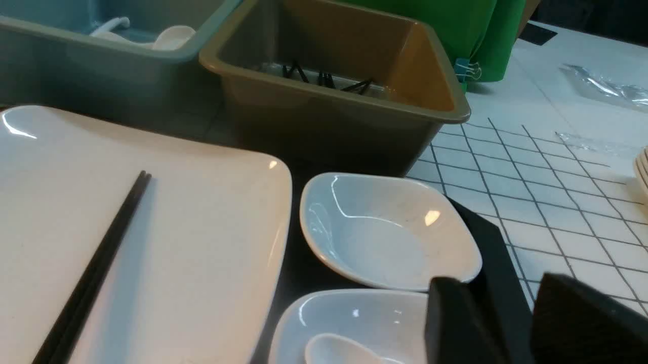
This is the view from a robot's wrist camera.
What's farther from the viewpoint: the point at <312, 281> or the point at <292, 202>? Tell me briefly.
The point at <292, 202> is further.

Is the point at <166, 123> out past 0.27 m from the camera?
Yes.

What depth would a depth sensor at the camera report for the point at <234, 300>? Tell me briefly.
It's about 0.287 m away.

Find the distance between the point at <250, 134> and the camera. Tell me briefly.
It's 0.415 m away.

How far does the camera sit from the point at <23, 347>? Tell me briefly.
Around 0.236 m.

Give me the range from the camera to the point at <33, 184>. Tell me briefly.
0.335 m.

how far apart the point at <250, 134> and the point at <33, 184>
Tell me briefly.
I'd say 0.170 m.

